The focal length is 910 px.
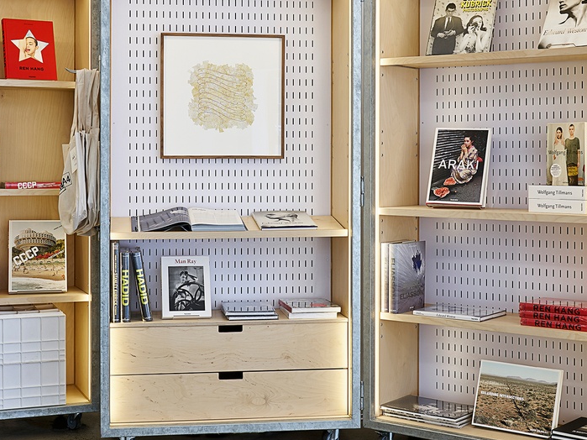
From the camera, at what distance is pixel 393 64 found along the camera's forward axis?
3649mm

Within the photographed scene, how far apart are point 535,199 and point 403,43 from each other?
2.92 ft

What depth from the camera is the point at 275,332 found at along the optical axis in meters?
3.67

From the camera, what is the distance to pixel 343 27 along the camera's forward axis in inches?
145

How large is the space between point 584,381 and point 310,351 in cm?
108

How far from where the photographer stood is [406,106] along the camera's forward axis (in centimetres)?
383

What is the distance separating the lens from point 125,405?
3.60m

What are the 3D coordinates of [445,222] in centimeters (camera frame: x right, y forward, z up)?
(65, 392, -1)

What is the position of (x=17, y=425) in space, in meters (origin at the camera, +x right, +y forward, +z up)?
(-1.25, 4.10, -0.93)

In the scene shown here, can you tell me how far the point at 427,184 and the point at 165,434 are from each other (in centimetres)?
150

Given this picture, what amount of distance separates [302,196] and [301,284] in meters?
0.38

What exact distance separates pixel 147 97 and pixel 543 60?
1.58m

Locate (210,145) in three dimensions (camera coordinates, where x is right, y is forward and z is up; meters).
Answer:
(-0.34, 3.77, 0.31)

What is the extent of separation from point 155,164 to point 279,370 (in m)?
0.99

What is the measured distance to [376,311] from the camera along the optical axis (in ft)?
12.2

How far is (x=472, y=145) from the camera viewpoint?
144 inches

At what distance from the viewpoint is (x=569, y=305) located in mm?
3395

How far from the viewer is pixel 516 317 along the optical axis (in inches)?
144
